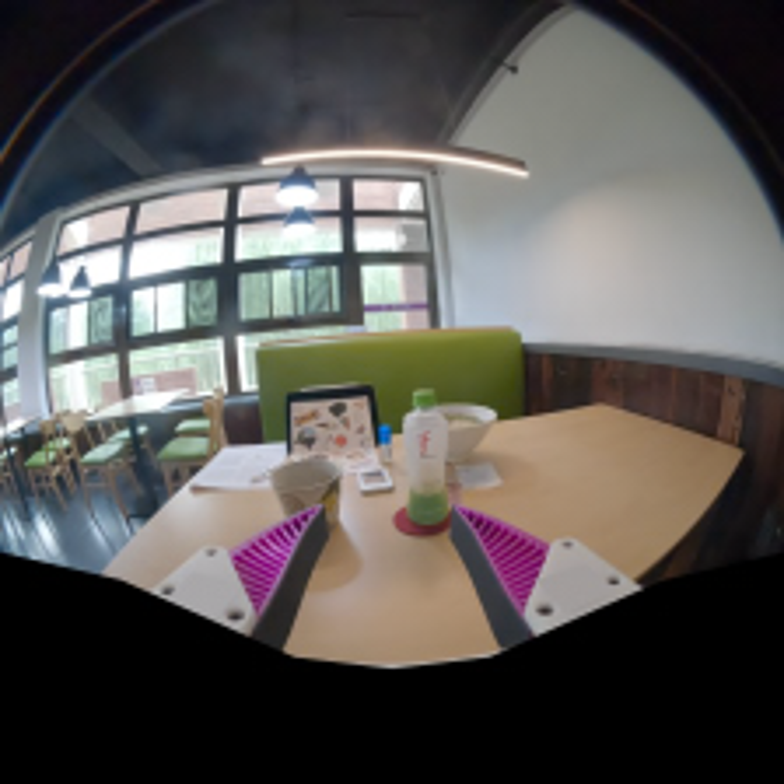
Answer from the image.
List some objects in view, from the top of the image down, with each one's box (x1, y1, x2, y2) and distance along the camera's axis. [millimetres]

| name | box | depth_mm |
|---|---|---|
| linear ceiling light | [262, 147, 528, 178] | 1003 |
| pendant lamp | [276, 164, 318, 206] | 1722 |
| pendant lamp | [284, 206, 315, 238] | 2252 |
| green bench | [256, 329, 525, 441] | 1473 |
| plastic bottle | [402, 388, 448, 525] | 390 |
| wooden chair | [158, 396, 228, 497] | 1614 |
| white bowl | [438, 402, 497, 462] | 591 |
| white paper | [189, 441, 287, 490] | 666 |
| paper cup | [270, 458, 343, 528] | 464 |
| white paper | [455, 462, 500, 490] | 554 |
| small white device | [357, 466, 396, 494] | 568 |
| red coaster | [392, 508, 452, 536] | 434 |

